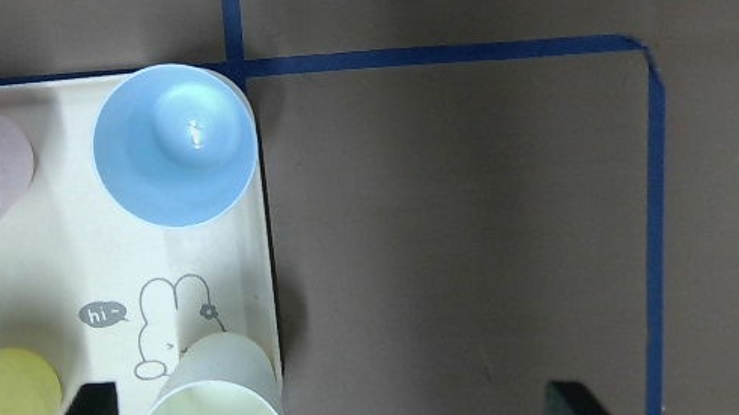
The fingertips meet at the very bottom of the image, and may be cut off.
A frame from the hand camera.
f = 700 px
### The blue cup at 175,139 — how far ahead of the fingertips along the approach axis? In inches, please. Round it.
10

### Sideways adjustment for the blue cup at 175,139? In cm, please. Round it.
8 to the left

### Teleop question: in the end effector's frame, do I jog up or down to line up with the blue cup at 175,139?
up

